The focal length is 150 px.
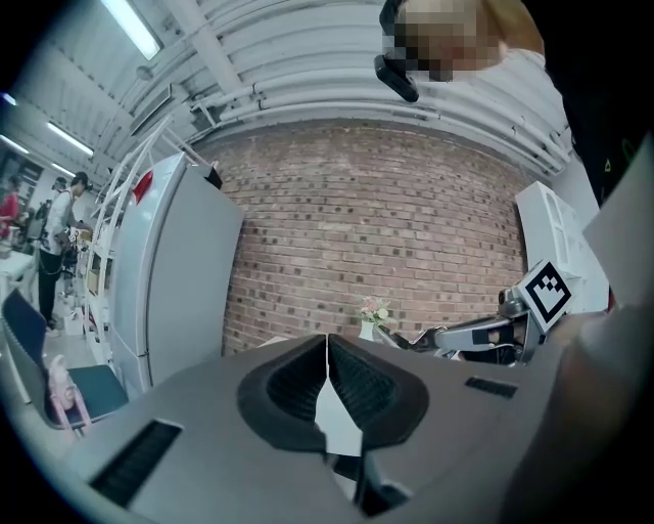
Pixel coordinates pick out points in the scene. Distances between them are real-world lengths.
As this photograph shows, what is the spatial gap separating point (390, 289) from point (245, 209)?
3.821ft

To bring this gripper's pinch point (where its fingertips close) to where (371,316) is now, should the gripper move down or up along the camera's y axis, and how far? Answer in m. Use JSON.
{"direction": "down", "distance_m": 0.199}

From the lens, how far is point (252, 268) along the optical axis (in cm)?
98.1

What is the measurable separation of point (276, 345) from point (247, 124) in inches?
89.65

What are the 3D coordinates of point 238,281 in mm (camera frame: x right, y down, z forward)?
(-600, 154, 978)

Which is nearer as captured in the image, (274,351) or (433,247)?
(274,351)

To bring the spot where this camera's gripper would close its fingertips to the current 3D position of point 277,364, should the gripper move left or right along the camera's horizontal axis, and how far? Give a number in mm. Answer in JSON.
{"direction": "left", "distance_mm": 30}

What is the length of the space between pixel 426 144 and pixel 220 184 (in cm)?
159.6

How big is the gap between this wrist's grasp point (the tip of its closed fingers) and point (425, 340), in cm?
18.5

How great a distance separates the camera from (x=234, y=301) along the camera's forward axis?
0.957 m

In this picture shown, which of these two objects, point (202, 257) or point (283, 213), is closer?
point (202, 257)

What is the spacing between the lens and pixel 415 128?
1055 mm

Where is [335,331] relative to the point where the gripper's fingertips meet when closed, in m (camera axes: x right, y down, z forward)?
(0.050, 0.357, 0.729)

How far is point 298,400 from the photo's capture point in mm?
66

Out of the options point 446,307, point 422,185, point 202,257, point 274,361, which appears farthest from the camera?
point 422,185

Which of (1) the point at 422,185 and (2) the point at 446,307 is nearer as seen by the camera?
(2) the point at 446,307

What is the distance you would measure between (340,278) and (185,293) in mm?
829

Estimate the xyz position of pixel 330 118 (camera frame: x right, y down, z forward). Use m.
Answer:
(0.048, -1.377, 1.192)

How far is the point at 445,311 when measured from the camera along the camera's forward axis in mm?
769

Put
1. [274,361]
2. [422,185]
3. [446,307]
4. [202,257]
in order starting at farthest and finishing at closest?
[422,185] > [446,307] > [202,257] > [274,361]

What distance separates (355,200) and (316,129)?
87.3 cm

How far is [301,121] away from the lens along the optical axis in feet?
4.041

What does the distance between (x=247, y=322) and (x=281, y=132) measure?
1690 mm

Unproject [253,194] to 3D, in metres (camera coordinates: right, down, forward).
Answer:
(-0.564, -0.510, 1.102)

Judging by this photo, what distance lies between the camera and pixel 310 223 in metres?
0.985

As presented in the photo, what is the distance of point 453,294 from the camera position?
2.557 ft

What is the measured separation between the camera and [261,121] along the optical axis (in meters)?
1.337
